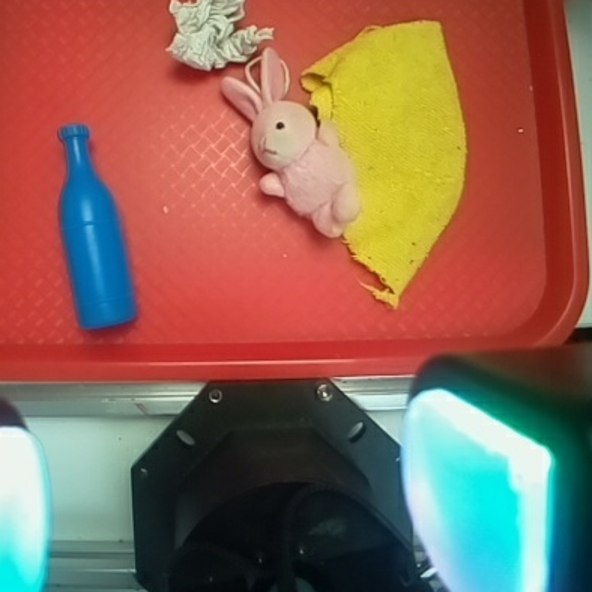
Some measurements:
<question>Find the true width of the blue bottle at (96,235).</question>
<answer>3.1 centimetres</answer>
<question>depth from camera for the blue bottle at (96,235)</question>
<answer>25.8 centimetres</answer>
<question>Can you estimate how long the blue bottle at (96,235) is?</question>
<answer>10.9 centimetres</answer>
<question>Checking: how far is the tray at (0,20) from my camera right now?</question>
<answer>28.8 centimetres</answer>
